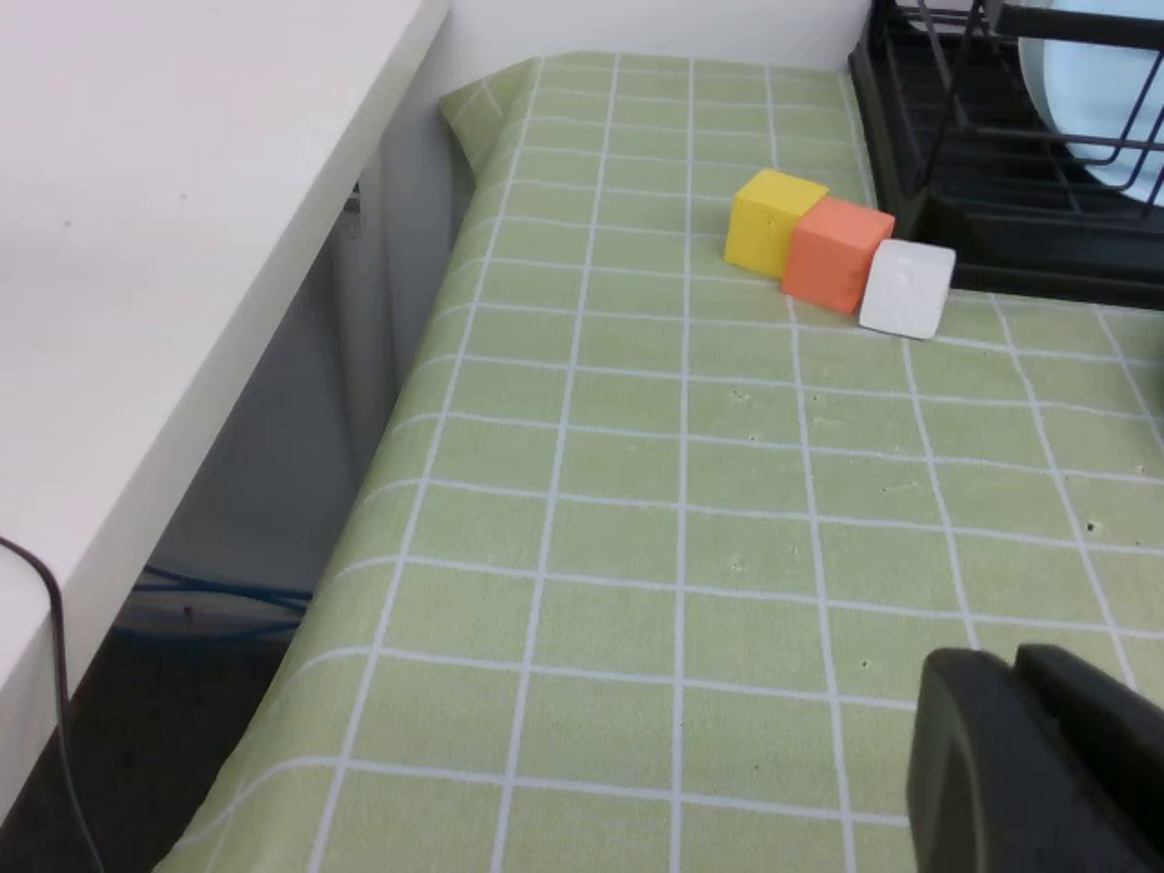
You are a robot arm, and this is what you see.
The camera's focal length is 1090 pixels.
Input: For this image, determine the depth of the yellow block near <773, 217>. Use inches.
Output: approximately 20.1 in
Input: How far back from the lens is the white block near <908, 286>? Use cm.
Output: approximately 48.0 cm
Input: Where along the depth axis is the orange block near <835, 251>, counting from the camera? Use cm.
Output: approximately 49.2 cm
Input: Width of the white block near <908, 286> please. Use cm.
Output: approximately 3.4 cm
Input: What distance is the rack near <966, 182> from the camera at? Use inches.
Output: approximately 21.5 in
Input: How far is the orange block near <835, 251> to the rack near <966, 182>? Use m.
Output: approximately 0.105 m
